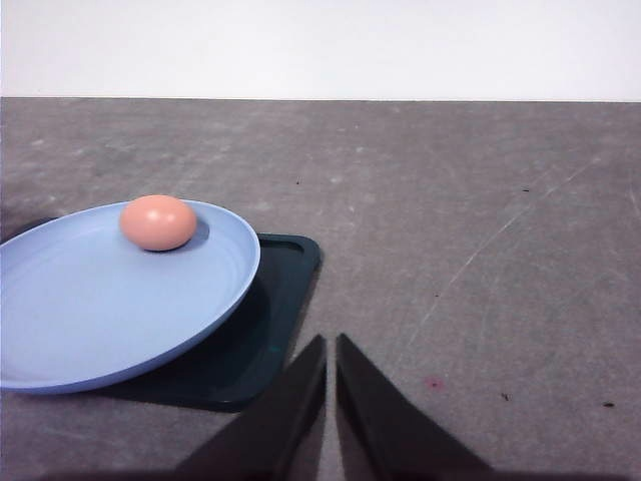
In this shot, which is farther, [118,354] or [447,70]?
[447,70]

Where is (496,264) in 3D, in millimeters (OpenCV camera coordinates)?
(128, 19, 347)

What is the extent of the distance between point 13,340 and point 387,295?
242mm

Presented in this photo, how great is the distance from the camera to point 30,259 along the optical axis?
1.115 ft

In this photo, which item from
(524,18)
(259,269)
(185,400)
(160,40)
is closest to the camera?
(185,400)

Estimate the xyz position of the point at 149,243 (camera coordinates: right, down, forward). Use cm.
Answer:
(-13.4, 0.3, 33.9)

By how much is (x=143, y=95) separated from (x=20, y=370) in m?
0.614

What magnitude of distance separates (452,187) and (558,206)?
3.82 inches

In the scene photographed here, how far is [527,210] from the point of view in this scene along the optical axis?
1.357 feet

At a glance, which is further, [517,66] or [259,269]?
[517,66]

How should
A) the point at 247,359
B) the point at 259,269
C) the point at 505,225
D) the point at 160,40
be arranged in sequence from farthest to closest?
the point at 160,40
the point at 505,225
the point at 259,269
the point at 247,359

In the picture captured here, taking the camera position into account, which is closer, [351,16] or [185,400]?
[185,400]

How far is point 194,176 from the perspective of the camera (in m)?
0.501

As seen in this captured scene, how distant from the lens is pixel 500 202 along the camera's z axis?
426mm

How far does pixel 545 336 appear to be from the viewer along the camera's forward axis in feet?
0.931

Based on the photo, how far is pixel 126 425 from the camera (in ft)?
0.792

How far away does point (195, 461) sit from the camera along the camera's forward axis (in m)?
0.067

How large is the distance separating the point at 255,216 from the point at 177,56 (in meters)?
0.440

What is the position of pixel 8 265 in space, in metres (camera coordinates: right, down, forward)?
(-0.232, 0.019, 0.329)

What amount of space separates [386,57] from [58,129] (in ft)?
1.592

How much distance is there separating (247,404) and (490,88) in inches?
23.95

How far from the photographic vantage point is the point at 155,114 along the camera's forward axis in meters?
0.688

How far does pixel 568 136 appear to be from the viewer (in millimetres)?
560
